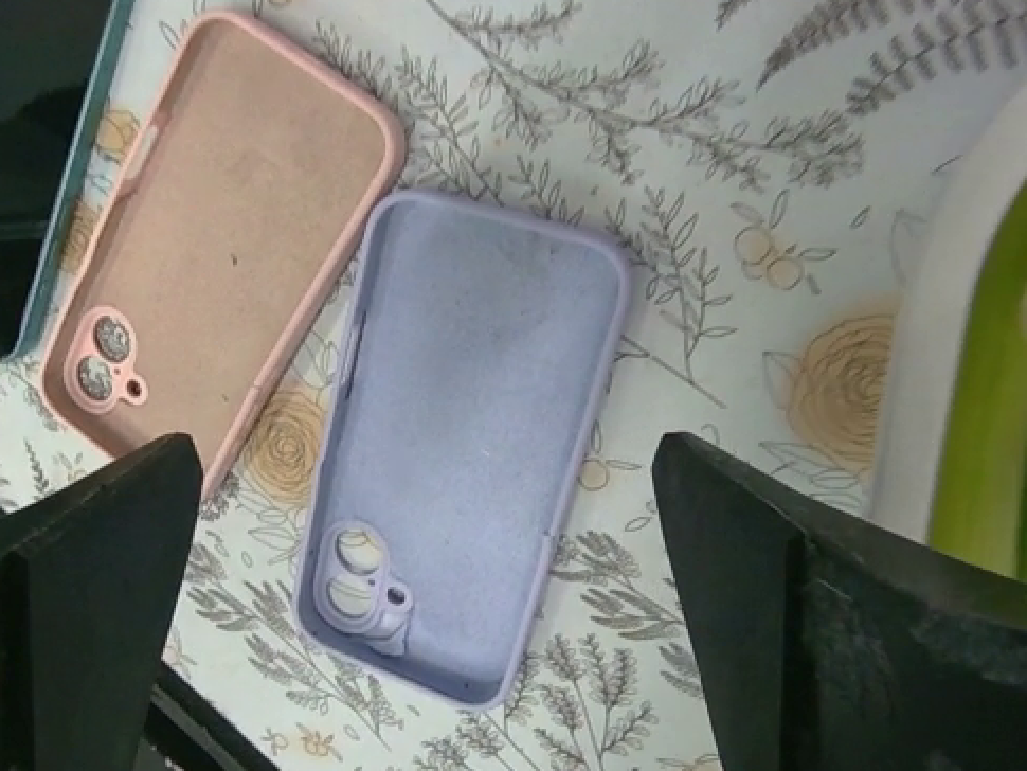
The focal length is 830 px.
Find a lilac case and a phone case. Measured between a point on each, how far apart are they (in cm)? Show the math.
Lilac case: at (485, 320), depth ≈ 23.9 cm
Phone case: at (259, 166), depth ≈ 25.0 cm
Gap in the image plane ≈ 8.2 cm
Depth gap = 25.0 − 23.9 = 1.1 cm
Total distance = √(gap in the image plane² + depth gap²) = √(8.2² + 1.1²) = 8.3 cm
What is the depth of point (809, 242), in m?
0.207
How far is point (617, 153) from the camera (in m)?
0.219
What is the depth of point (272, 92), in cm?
24.4
